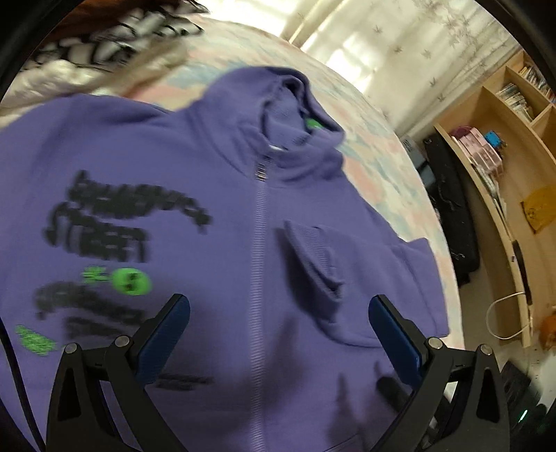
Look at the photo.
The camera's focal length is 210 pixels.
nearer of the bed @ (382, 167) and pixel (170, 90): Pixel (170, 90)
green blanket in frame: False
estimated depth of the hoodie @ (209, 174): 19.1 centimeters
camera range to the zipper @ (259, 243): 18.7 centimeters
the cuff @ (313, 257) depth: 18.3 centimeters
